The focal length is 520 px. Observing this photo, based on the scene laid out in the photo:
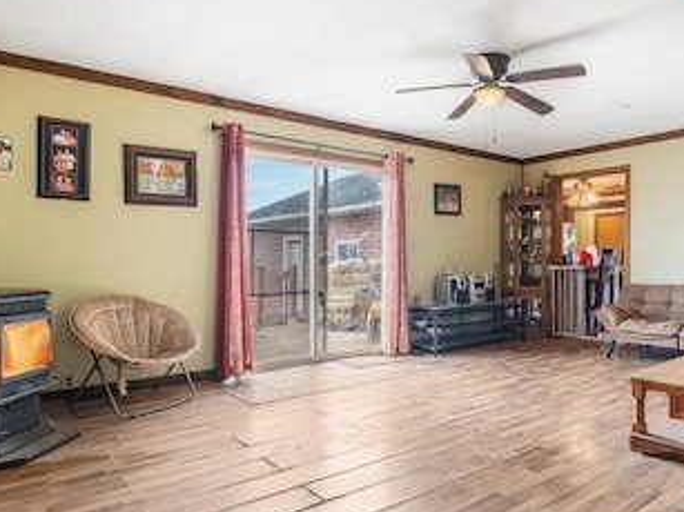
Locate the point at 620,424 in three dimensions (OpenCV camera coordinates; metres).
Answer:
(1.82, 1.09, 3.08)

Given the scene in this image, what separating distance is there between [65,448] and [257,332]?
2474 millimetres

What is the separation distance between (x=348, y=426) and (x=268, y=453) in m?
0.59

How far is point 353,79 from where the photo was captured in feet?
14.1

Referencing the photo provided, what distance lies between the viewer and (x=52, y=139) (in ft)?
14.0

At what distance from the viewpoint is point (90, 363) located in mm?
4333

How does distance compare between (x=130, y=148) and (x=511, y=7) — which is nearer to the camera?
(x=511, y=7)

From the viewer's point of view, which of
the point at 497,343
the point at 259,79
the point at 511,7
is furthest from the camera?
the point at 497,343

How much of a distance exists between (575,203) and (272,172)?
183 inches

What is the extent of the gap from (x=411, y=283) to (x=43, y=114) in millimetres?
3938

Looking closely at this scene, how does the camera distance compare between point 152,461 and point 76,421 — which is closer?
point 152,461

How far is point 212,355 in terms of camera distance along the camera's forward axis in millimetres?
4907

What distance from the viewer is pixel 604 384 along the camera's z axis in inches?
162

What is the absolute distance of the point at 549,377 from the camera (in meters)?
4.44

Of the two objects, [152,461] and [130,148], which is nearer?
[152,461]

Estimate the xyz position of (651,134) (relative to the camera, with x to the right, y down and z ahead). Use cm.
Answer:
(374, -145, 572)

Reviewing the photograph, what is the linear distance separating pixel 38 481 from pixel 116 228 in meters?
2.25

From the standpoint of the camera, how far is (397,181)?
19.4 feet

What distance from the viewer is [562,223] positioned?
692 centimetres

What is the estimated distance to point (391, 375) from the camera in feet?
15.9

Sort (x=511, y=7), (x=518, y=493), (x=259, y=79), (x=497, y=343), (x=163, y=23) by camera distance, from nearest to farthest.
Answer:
1. (x=518, y=493)
2. (x=511, y=7)
3. (x=163, y=23)
4. (x=259, y=79)
5. (x=497, y=343)

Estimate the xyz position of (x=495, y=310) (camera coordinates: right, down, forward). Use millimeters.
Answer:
(2039, 708, 6433)

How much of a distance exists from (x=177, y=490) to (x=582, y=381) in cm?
332
